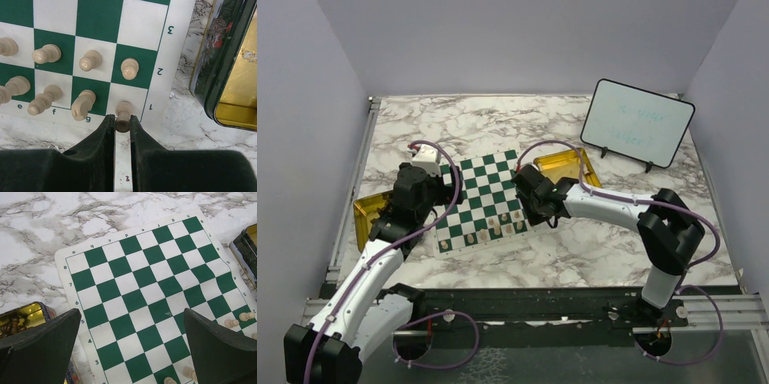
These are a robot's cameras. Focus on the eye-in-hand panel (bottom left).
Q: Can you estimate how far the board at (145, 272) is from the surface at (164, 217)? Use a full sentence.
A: Measured in 3D, the distance from the surface at (164, 217) to the board at (145, 272) is 139mm.
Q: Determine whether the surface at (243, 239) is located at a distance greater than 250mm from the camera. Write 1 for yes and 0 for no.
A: 1
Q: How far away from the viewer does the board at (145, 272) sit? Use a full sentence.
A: From the viewpoint of this photo, the board at (145, 272) is 341mm away.
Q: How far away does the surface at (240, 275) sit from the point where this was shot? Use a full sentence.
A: The camera sees the surface at (240, 275) at a depth of 342mm.
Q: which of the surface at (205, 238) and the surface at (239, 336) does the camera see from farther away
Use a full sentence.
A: Checking the surface at (205, 238) against the surface at (239, 336), the farther from the camera turns out to be the surface at (205, 238).
